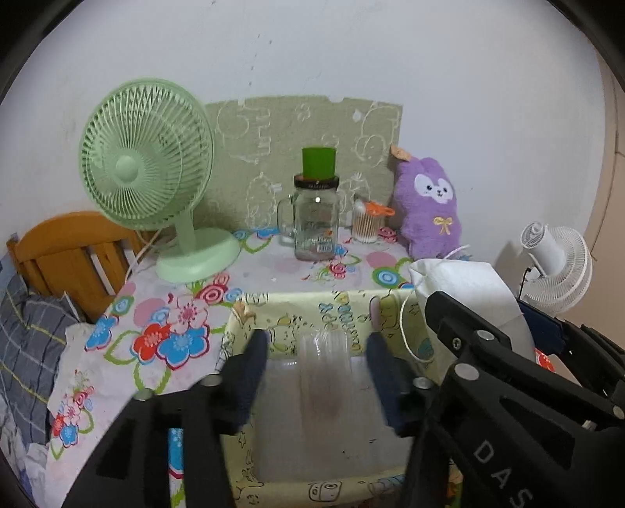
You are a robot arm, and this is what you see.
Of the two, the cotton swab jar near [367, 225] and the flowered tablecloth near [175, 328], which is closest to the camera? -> Comparing the cotton swab jar near [367, 225] with the flowered tablecloth near [175, 328], the nearer to the camera is the flowered tablecloth.
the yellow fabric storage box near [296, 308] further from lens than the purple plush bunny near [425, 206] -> No.
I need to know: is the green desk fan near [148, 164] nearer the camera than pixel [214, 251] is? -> Yes.
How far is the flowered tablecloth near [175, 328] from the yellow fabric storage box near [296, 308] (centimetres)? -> Straight-line distance, the flowered tablecloth near [175, 328] to the yellow fabric storage box near [296, 308]: 19.7 centimetres.
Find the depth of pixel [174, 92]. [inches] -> From the lens, pixel [174, 92] is about 7.0 inches away.
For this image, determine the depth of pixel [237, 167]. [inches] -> From the viewpoint of this photo, pixel [237, 167] is 17.1 inches away.
